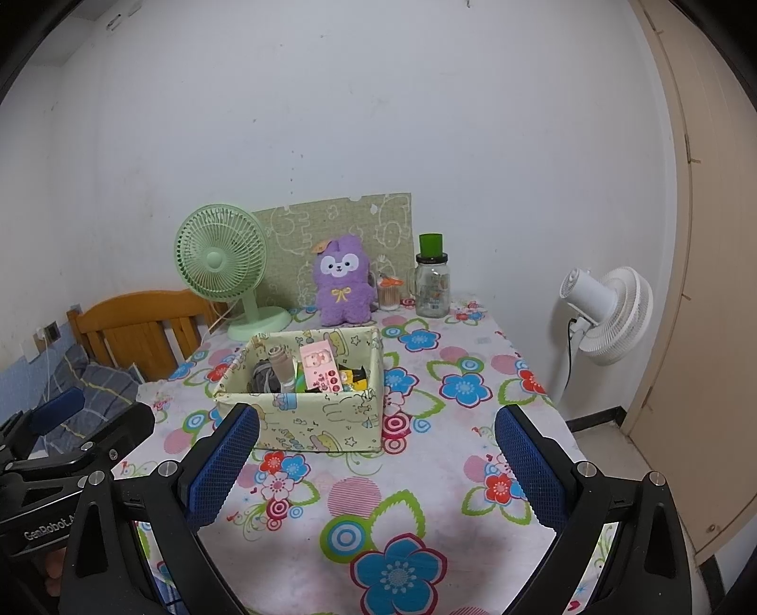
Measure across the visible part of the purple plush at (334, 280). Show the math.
Physical size ~ 12.6 cm
Edge pixels: (315, 283), (368, 277)
Apparent size = sqrt((368 - 315)**2 + (283 - 277)**2) = 53 px
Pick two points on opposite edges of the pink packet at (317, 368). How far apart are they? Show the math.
Physical size ~ 4.1 cm
Edge pixels: (304, 372), (336, 364)
Apparent size = sqrt((336 - 304)**2 + (372 - 364)**2) = 33 px
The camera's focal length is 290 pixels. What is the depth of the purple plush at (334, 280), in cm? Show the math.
Distance = focal length * physical size / apparent size = 290 * 12.6 / 53 = 68.9 cm
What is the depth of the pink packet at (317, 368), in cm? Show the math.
Distance = focal length * physical size / apparent size = 290 * 4.1 / 33 = 36.0 cm
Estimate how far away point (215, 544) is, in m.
0.209
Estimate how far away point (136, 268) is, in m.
0.742
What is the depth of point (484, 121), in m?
0.590
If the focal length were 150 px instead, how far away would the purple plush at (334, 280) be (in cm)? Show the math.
Distance = focal length * physical size / apparent size = 150 * 12.6 / 53 = 35.7 cm
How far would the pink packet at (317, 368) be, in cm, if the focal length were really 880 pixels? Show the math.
Distance = focal length * physical size / apparent size = 880 * 4.1 / 33 = 109.3 cm
